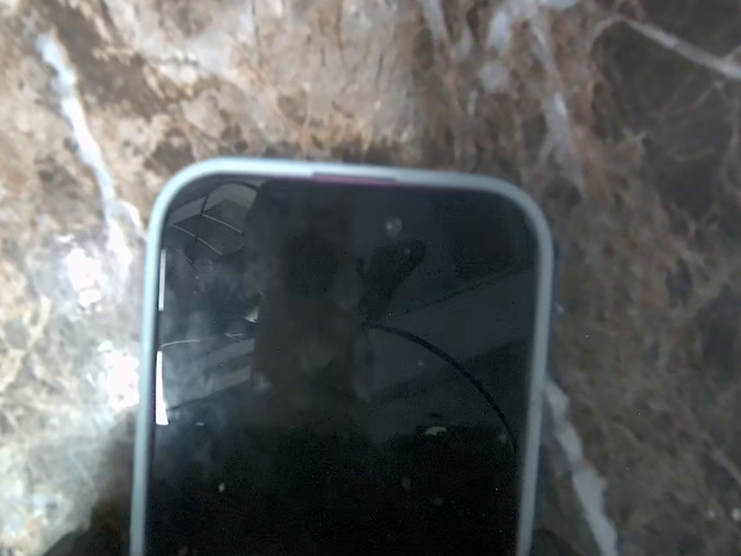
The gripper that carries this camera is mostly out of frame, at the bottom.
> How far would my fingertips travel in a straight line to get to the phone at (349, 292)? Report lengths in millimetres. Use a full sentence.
The straight-line distance between the gripper tips and the phone is 49 mm.
